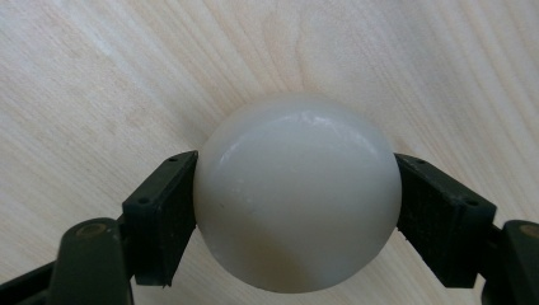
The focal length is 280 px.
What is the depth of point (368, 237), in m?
0.084
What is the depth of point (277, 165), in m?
0.077
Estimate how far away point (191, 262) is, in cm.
13.6
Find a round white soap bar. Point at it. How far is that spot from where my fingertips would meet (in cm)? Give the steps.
Where the fingertips would meet: pixel (290, 168), depth: about 11.2 cm
Round white soap bar: pixel (296, 193), depth: about 7.8 cm
Forward = object depth - fingertip depth = 7.8 - 11.2 = -3.4 cm
Right of the fingertips: about -0.1 cm
Down from the fingertips: about 0.5 cm
Total distance = sqrt(forward^2 + right^2 + down^2) = sqrt((-3.4)^2 + (-0.1)^2 + 0.5^2) = 3.4 cm
